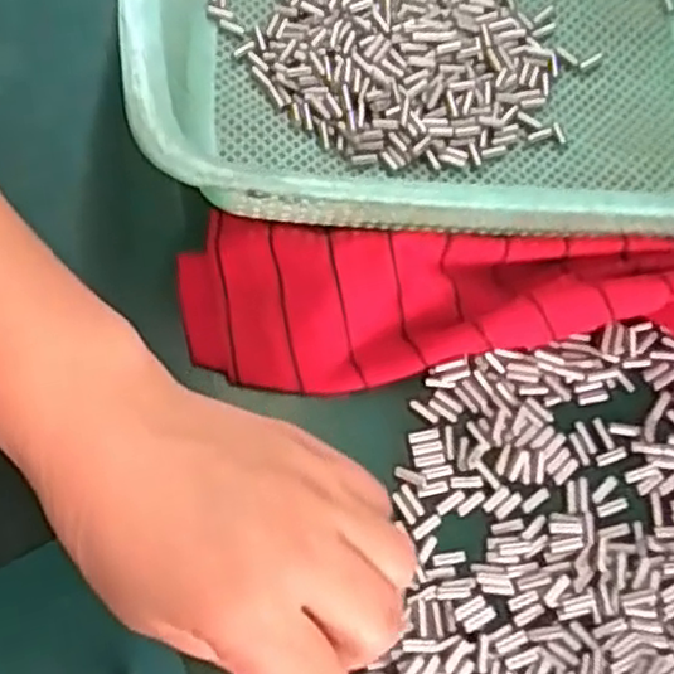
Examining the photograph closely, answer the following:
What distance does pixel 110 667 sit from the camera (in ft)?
1.11

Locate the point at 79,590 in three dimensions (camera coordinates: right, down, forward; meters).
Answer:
(-0.096, 0.092, 0.340)

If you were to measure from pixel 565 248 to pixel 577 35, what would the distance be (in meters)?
0.13

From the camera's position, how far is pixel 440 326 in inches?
15.00

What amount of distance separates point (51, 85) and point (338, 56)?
0.14 m

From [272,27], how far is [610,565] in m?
0.28

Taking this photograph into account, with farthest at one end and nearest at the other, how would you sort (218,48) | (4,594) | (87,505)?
(218,48) → (4,594) → (87,505)

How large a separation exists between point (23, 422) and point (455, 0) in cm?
29.4

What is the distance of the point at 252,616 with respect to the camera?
10.87 inches

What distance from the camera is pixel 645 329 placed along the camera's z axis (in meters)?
0.41

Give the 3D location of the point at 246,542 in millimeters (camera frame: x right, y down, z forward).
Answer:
(-28, 61, 282)

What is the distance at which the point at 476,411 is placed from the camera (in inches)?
15.21

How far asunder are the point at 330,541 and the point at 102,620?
0.336 ft

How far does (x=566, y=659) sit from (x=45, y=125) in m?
0.31

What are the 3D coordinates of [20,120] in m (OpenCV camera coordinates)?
(-0.148, -0.101, 0.403)

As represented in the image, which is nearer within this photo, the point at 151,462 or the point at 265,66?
the point at 151,462

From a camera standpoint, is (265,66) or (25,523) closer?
(25,523)

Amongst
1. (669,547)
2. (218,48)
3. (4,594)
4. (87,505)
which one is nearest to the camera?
(87,505)

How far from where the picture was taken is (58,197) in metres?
0.40

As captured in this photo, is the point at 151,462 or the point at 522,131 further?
the point at 522,131

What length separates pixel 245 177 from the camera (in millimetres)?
316

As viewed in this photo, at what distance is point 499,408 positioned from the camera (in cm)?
38.7

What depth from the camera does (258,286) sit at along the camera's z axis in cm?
38.2
